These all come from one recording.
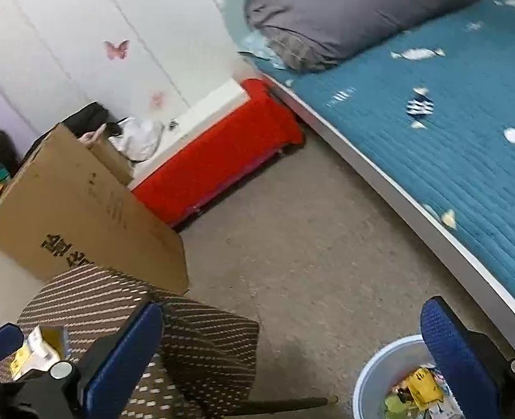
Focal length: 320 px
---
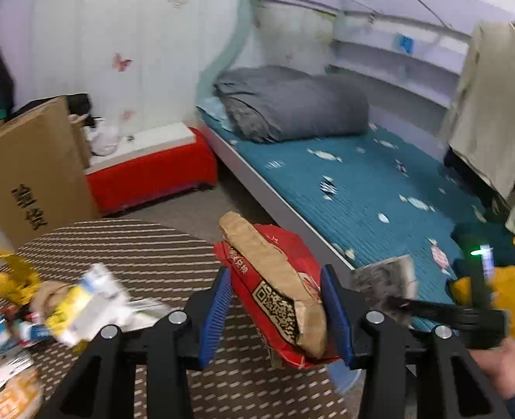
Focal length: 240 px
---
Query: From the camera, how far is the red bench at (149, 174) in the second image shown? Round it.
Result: Around 126 cm.
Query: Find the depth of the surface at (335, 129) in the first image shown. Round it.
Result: I'd say 82 cm.
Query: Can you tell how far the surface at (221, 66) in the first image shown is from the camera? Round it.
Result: I'd say 153 cm.
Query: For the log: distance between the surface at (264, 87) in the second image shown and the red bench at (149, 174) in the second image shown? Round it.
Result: It's about 81 cm.
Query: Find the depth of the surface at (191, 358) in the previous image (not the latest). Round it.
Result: Around 37 cm.
